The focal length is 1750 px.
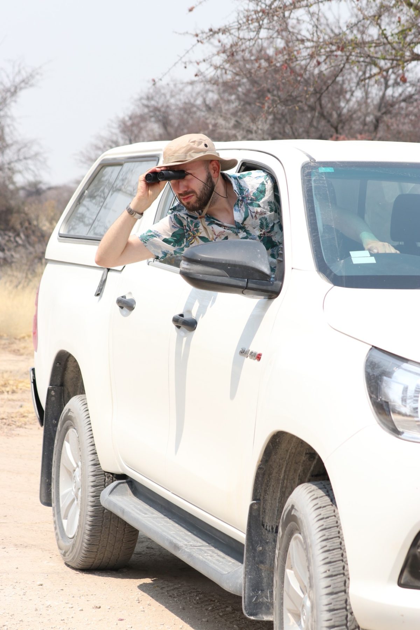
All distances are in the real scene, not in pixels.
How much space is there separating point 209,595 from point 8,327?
18.6 meters

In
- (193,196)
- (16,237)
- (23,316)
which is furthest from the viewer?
(16,237)

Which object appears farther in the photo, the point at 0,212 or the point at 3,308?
the point at 0,212

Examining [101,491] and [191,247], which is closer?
[191,247]

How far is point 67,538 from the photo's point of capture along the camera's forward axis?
8969mm

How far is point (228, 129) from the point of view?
41.6m

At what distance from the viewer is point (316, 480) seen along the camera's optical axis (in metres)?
5.56

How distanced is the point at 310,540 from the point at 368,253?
1299mm

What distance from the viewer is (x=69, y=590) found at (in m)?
8.14

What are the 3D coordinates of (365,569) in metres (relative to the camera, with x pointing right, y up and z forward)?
(0.39, -0.64, 4.40)

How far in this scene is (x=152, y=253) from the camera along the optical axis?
7285 mm

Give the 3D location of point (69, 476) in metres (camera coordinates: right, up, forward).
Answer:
(-0.74, -0.85, 9.21)

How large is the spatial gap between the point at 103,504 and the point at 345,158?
2.23 m

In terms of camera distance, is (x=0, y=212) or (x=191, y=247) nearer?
(x=191, y=247)

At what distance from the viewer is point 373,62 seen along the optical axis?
1817 centimetres

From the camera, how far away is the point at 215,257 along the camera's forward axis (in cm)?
565

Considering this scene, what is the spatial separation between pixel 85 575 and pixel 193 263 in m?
3.35

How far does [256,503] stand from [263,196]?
61.0 inches

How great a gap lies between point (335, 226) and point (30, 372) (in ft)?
16.2

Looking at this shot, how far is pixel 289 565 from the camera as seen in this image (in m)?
5.36

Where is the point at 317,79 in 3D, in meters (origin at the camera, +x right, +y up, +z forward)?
(1.28, 2.82, 20.98)

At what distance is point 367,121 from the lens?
132 ft

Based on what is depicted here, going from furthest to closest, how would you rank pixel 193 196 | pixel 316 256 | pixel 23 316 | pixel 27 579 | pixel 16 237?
pixel 16 237, pixel 23 316, pixel 27 579, pixel 193 196, pixel 316 256
